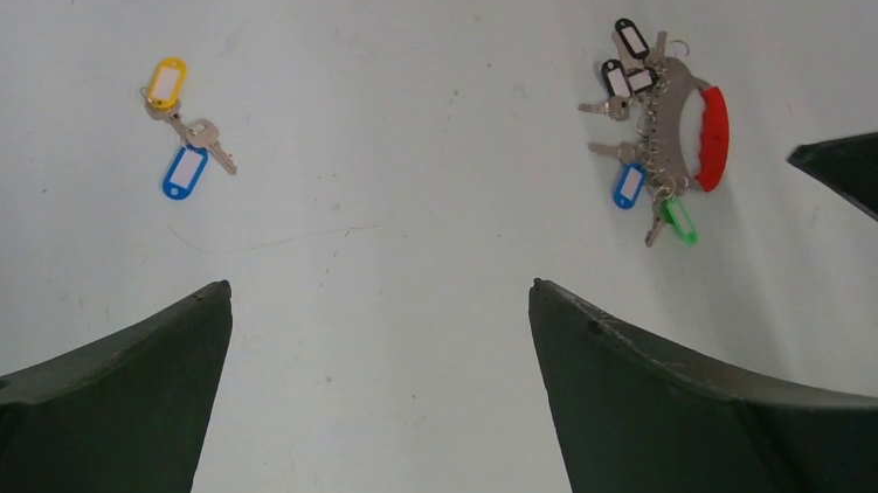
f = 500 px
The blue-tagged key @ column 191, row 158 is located 302 mm from the end effector's fingertips.
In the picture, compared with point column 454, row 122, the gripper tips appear lower.
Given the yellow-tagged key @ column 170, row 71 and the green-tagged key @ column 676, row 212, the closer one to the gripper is the yellow-tagged key.
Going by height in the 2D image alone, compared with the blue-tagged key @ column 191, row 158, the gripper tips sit lower.
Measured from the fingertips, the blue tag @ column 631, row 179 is 400 mm away.
